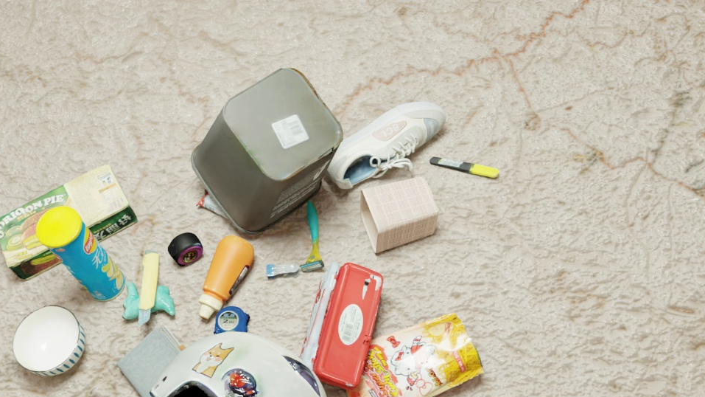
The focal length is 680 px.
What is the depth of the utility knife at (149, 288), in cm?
115.9
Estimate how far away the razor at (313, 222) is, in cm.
118.3
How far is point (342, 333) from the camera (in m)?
1.029
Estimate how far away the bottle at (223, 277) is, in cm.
115.2
